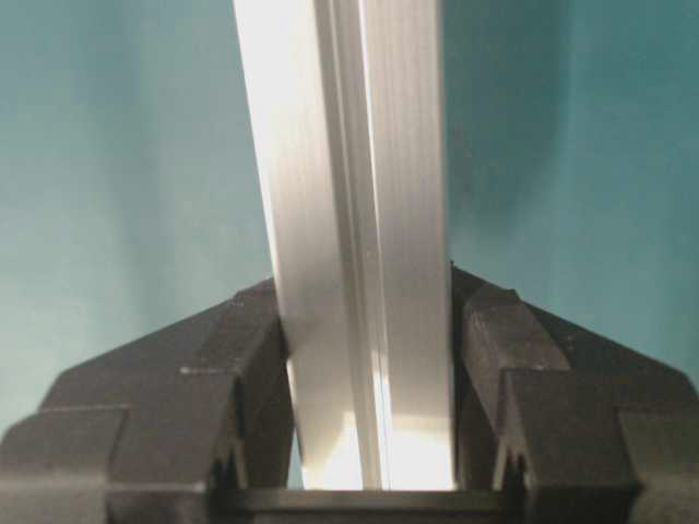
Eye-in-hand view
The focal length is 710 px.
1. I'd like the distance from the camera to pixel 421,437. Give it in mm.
125 mm or so.
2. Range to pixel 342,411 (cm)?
Roughly 12.3 cm.
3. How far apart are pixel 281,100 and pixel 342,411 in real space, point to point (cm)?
It comes to 5.3 cm.
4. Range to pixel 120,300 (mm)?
Its depth is about 274 mm.
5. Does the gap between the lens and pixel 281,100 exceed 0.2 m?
No
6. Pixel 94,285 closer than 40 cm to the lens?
Yes
